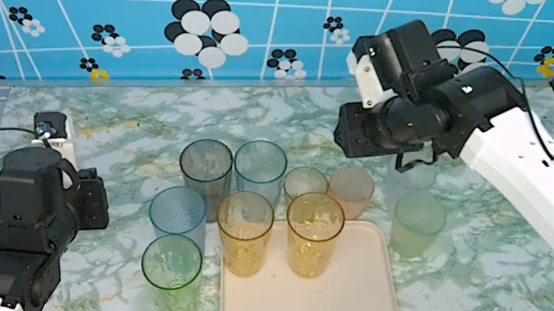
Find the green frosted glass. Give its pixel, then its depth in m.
(412, 239), 0.977 m
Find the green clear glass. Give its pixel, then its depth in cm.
(171, 274), 83.6 cm
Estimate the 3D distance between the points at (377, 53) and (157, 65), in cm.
68.6
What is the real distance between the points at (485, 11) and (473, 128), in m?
0.68
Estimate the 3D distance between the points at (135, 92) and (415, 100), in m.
0.72
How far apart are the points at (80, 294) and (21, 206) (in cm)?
40.9
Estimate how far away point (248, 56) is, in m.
1.22
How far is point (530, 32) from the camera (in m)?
1.17
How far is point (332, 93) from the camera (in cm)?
121.0
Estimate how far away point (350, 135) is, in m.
0.72
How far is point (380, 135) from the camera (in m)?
0.70
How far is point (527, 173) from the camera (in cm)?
51.6
